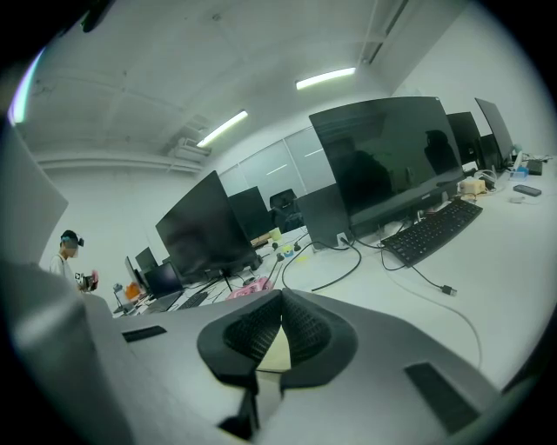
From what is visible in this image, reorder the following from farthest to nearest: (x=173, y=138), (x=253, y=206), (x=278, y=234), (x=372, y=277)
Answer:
(x=173, y=138), (x=278, y=234), (x=253, y=206), (x=372, y=277)

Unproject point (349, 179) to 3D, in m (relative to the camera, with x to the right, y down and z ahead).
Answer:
(0.198, -0.126, 0.352)

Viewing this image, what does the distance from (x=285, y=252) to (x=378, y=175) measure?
462 millimetres

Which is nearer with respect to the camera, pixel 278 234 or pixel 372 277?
pixel 372 277

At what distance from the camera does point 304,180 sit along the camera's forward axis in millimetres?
2957

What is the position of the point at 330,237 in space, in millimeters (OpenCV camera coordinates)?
(205, 63, 535)

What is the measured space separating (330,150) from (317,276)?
38.9 cm

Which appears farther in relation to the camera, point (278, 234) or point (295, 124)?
point (295, 124)

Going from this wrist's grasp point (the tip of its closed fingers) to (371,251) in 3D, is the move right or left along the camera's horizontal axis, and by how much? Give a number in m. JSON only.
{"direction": "right", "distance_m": 0.311}

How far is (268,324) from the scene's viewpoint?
78mm

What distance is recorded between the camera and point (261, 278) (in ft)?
1.56

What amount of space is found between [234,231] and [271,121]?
3.44 metres

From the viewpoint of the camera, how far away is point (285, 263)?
0.57 metres

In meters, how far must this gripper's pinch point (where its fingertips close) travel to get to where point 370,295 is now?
0.27

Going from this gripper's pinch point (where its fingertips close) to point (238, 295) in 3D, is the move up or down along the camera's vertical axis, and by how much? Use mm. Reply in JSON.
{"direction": "down", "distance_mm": 197}

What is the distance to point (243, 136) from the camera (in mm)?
2998

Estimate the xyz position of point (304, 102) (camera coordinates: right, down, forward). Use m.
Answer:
(0.558, -2.928, 2.557)

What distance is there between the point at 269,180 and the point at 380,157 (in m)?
2.96

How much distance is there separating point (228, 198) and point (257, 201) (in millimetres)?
585

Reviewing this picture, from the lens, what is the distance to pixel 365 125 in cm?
30.8

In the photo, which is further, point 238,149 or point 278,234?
point 238,149

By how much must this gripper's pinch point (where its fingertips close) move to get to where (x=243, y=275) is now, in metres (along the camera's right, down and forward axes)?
(-0.191, 0.220, 0.543)

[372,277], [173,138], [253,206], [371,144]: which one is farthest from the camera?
[173,138]

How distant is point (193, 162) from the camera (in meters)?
3.08

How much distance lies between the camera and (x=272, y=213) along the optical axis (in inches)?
65.64

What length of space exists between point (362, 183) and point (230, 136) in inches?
151.38

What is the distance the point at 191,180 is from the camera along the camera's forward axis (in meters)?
3.39
